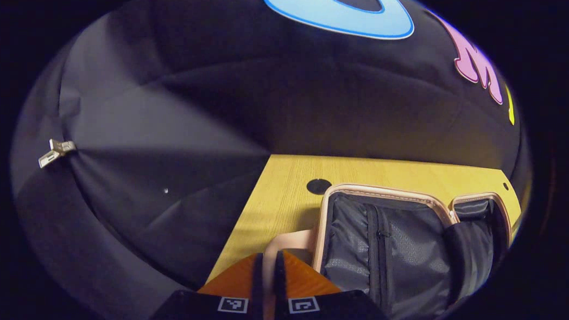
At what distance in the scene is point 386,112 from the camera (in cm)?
26.8

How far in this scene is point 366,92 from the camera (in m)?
0.248

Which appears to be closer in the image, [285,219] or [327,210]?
[327,210]

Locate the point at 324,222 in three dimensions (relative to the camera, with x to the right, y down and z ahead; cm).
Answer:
(4.5, 7.5, 17.1)

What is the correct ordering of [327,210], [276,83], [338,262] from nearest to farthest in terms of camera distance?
[338,262], [327,210], [276,83]

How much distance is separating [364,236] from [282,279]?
0.126m

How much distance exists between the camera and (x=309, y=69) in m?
0.234

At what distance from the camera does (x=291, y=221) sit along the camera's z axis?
26.5 centimetres

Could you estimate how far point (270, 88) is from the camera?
0.882 ft

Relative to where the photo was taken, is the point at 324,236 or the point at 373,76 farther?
the point at 373,76

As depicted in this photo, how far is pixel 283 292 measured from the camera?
0.229 ft

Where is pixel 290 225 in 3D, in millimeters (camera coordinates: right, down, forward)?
(11, 118, 258)

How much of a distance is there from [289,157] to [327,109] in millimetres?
159

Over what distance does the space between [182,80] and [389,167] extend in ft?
1.599

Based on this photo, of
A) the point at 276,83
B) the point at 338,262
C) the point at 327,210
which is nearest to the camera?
the point at 338,262

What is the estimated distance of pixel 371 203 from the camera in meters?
0.206

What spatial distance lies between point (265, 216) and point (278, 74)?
0.865 feet

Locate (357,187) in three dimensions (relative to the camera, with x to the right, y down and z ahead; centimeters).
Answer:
(9.7, 4.0, 21.2)

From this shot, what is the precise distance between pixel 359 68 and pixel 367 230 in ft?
0.838

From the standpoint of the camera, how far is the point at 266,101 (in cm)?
28.9

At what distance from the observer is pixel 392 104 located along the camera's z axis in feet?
0.822

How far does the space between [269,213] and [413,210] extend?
0.231 meters
